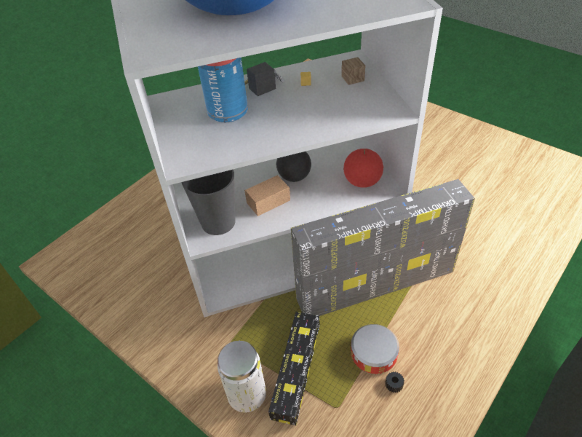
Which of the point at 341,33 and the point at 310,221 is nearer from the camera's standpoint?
the point at 341,33

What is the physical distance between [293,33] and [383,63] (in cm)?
27.7

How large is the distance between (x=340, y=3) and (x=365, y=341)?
0.560 m

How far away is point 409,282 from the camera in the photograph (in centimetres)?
102.0

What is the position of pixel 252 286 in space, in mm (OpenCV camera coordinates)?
(-79, 138, 1040)

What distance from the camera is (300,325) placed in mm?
941

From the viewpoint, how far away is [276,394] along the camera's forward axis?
0.854 meters

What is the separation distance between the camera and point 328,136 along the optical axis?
0.794 meters

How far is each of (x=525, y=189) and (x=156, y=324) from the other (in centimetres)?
88.5

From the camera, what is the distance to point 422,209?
2.888 feet

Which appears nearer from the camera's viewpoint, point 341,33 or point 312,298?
point 341,33

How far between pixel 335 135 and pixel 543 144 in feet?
2.535

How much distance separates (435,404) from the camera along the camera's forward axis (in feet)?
2.845

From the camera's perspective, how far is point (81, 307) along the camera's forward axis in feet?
3.414

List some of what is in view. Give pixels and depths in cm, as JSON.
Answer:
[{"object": "gear", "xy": [396, 379], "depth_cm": 89.1}, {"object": "jar", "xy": [241, 376], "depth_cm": 78.0}, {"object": "block", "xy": [305, 79], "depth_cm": 88.2}, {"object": "box", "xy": [268, 195], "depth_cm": 91.5}]

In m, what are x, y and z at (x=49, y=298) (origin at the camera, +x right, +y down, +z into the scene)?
(-1.030, 0.342, 2.178)

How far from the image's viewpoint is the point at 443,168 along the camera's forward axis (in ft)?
4.152

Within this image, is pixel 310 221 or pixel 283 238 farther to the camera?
pixel 283 238
